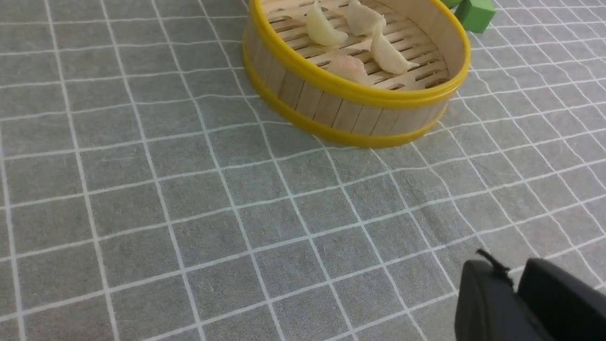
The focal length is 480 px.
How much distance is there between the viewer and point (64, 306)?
299mm

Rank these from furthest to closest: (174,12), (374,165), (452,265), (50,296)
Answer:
(174,12) > (374,165) > (452,265) > (50,296)

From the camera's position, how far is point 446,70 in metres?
0.509

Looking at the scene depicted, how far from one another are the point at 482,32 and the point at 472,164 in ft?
0.817

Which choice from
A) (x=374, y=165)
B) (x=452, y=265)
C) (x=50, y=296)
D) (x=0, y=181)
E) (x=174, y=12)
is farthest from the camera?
(x=174, y=12)

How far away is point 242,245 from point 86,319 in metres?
0.109

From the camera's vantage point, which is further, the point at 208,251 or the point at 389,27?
the point at 389,27

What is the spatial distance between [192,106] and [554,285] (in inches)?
14.38

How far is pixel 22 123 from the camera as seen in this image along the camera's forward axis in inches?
14.61

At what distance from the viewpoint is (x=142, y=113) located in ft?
1.325

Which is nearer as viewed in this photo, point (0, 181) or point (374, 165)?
point (0, 181)

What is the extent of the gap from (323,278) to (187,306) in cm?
9.7

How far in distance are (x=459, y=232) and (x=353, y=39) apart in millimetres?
227

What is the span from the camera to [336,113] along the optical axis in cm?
42.2

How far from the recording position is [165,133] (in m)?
0.399

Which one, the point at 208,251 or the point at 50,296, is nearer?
the point at 50,296

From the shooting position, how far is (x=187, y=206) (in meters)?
0.363

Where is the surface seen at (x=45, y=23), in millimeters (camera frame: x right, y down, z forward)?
(-227, -130, 441)

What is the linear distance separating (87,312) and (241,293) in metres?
0.094

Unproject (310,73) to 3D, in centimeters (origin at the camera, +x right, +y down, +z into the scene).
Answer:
(0.7, -8.0, 40.3)

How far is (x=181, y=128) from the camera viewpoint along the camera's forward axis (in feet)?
1.331

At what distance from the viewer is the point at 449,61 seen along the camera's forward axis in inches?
20.11

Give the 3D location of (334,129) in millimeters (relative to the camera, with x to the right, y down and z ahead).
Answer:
(28, -37, 435)
